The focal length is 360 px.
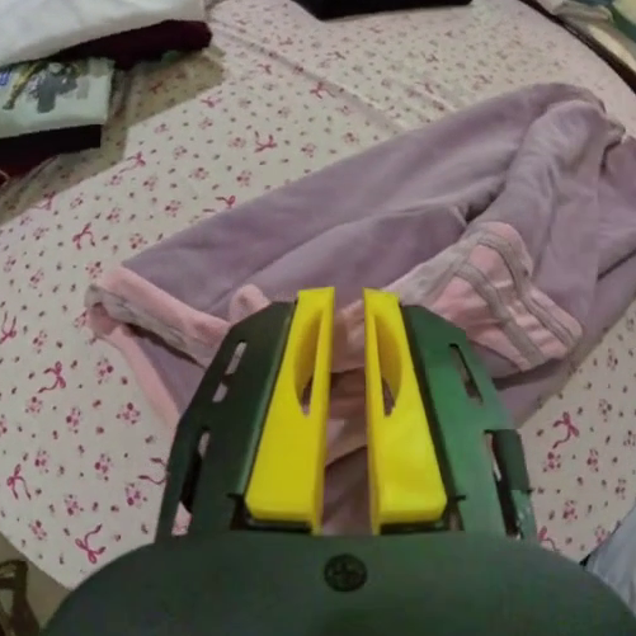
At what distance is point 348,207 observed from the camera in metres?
0.29

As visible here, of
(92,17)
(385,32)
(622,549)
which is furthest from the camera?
(385,32)

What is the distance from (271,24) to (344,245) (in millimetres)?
460

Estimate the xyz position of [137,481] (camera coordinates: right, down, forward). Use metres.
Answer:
(-0.132, 0.120, 0.228)

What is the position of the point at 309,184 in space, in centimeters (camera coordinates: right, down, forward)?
(-0.9, -11.4, 29.4)

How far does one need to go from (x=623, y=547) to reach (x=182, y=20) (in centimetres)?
73.1

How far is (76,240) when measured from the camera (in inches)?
11.65

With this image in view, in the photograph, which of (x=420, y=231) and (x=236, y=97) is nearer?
(x=420, y=231)

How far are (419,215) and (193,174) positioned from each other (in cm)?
22.1

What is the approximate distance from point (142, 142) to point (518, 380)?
0.43m

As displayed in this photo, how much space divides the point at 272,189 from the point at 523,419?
296mm

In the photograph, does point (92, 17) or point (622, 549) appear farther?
point (92, 17)

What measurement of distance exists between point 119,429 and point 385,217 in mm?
255

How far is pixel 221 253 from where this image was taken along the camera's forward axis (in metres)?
0.27

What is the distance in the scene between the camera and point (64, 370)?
25.4 cm

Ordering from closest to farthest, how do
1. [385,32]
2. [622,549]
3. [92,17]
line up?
[622,549] < [92,17] < [385,32]

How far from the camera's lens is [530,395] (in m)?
0.23

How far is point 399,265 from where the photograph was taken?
9.90 inches

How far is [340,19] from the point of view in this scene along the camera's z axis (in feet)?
1.49

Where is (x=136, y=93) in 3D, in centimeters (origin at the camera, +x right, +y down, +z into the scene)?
(-24.2, -28.4, 37.3)

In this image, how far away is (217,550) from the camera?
0.05 meters

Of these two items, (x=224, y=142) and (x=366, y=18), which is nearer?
(x=224, y=142)

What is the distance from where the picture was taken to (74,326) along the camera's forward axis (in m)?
0.27
